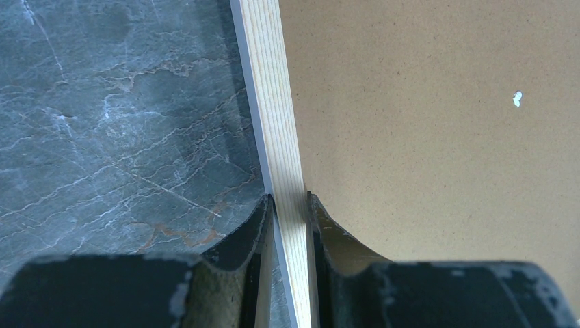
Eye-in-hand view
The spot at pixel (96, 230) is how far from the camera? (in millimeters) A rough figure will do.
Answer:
136 mm.
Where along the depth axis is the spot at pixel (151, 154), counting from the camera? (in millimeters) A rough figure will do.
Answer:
133 mm.
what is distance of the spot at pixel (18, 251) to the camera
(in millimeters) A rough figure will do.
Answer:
128 mm.
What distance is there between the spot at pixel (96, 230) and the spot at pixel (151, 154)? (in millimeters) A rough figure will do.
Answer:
44 mm.
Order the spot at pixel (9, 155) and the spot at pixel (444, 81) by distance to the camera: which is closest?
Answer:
The spot at pixel (9, 155).
